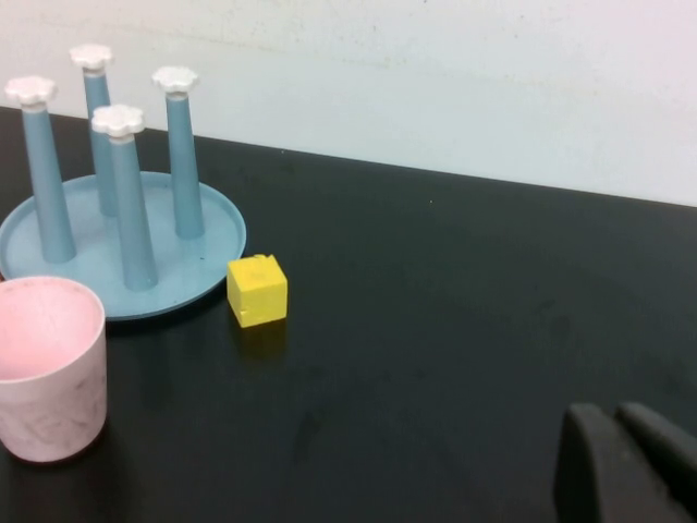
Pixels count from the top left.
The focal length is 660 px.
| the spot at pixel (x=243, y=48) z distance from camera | 52 cm |
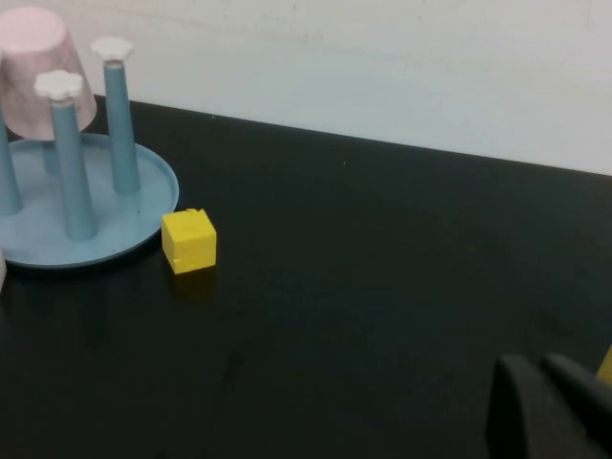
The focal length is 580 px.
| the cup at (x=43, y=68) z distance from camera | 33 cm |
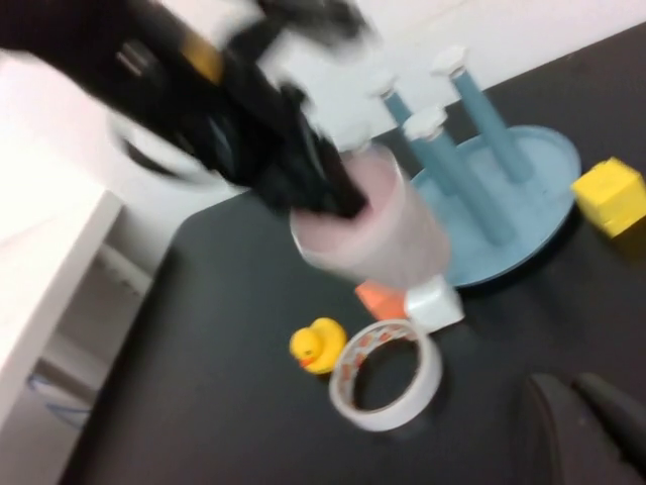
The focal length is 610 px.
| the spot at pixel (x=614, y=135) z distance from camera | 42 cm |
